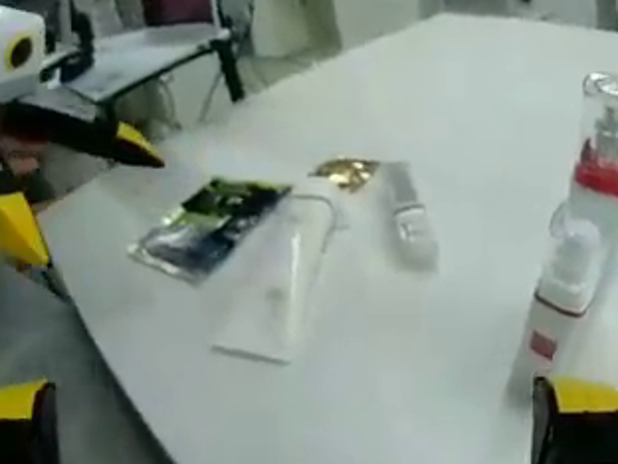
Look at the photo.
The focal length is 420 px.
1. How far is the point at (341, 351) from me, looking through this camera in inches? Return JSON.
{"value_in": 11.0}
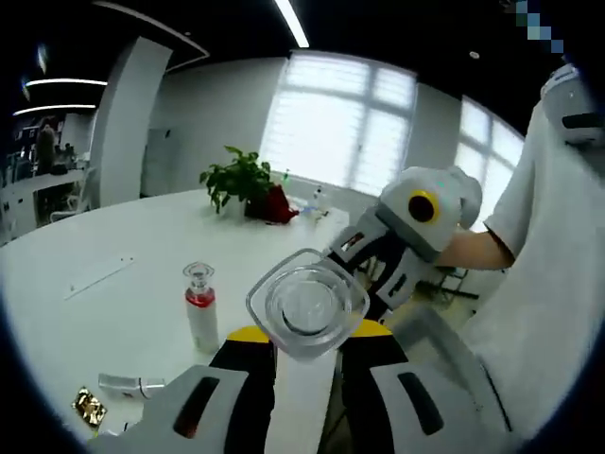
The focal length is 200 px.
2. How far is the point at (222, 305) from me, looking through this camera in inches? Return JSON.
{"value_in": 15.9}
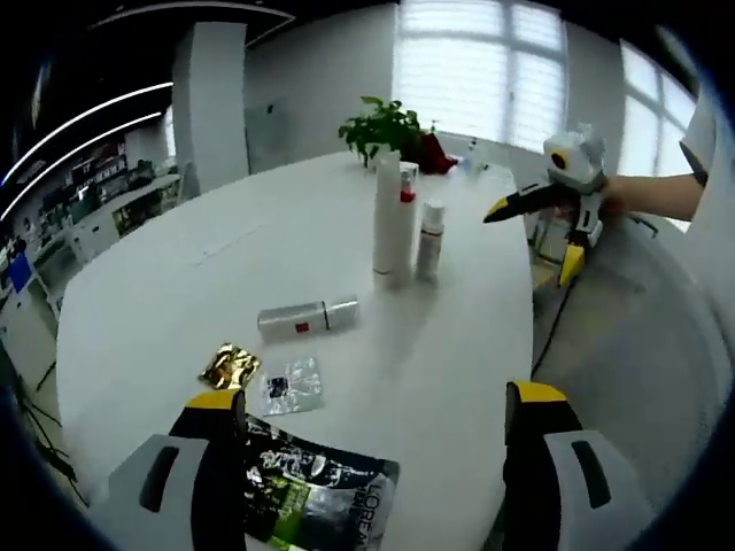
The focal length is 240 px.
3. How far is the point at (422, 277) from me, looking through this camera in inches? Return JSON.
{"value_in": 14.4}
